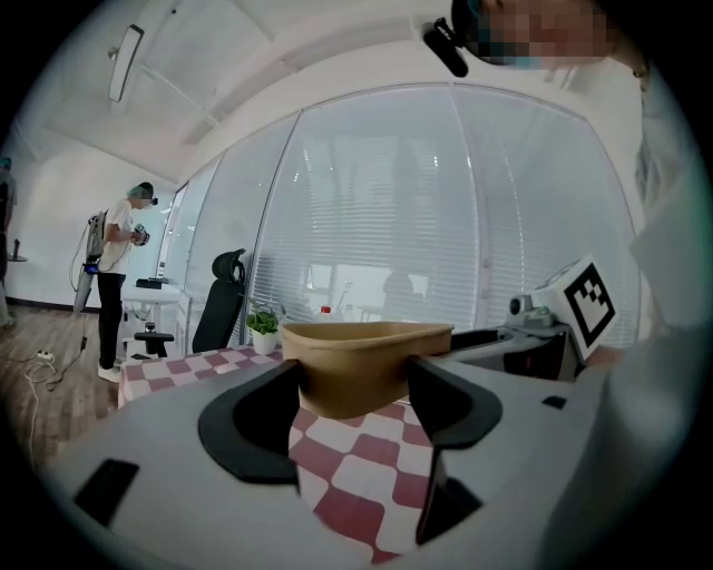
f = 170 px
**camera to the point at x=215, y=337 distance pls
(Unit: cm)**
roughly 59.8 cm

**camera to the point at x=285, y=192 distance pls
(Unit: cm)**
roughly 86.5 cm

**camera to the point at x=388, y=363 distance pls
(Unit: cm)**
roughly 8.7 cm

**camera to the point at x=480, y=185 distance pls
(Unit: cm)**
roughly 53.6 cm

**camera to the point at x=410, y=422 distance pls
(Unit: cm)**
roughly 30.5 cm

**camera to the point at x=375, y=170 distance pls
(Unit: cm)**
roughly 69.5 cm

